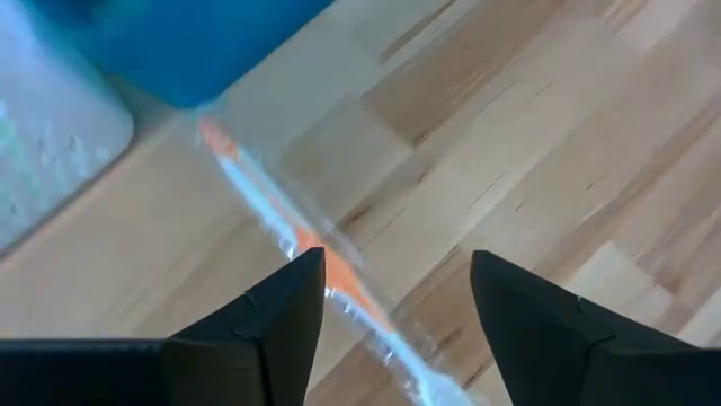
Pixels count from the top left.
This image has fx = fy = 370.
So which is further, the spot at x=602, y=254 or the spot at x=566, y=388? the spot at x=602, y=254
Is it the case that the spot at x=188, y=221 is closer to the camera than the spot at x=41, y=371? nope
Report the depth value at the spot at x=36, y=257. about 168 mm
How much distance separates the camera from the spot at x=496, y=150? about 173 mm
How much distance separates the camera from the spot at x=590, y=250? about 161 mm
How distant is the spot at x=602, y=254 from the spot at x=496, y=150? about 65 mm
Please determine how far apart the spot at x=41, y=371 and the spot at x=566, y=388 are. about 73 mm
